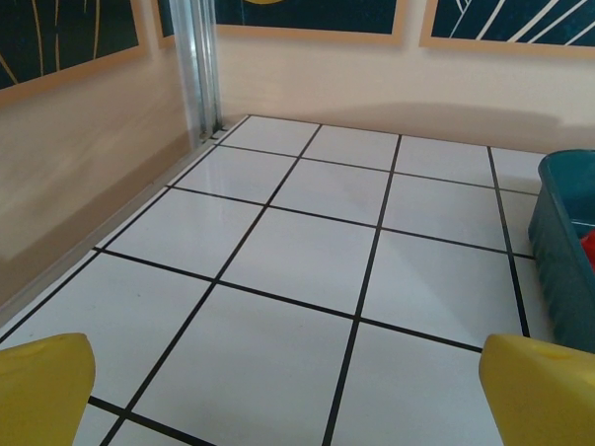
State the lateral offset of the dark teal tray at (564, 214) with respect to the gripper tips. Answer in centimeters. Use signs: + is right. -> 16.3
I need the approach-axis distance from the fingertips to the dark teal tray. Answer in centimeters. -> 13.2
